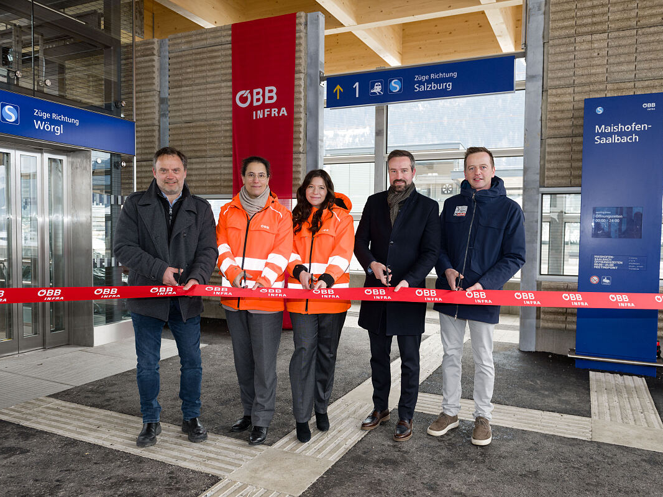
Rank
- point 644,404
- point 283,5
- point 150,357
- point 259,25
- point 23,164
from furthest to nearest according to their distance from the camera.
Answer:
point 283,5 → point 259,25 → point 23,164 → point 644,404 → point 150,357

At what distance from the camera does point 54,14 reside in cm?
568

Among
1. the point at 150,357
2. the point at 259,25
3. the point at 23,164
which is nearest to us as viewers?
the point at 150,357

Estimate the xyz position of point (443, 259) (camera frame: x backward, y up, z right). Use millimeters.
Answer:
(-3343, -73, 757)

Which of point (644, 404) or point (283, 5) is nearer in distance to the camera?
point (644, 404)

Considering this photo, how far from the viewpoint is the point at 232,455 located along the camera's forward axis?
3.00m

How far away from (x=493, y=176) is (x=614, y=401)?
7.53 ft

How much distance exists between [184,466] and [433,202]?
221 cm

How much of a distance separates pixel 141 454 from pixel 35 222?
12.8 feet

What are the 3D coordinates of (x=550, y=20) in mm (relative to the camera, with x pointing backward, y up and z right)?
(-5562, 2579, 2470)

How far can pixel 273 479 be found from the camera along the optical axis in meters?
2.70

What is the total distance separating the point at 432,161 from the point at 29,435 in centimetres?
663

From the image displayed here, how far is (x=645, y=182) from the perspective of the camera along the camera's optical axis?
4.83 meters

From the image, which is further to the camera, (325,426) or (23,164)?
(23,164)

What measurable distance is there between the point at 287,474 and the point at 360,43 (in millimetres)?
8451

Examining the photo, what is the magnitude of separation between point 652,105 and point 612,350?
7.98ft

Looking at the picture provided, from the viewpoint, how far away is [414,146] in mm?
8246

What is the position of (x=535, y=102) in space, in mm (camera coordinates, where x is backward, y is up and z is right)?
(-5669, 1677, 2353)

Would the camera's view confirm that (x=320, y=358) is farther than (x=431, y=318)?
No

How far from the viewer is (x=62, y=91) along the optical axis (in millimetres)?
5737

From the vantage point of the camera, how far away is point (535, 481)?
273 cm

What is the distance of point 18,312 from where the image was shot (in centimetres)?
559

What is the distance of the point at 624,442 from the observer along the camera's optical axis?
128 inches
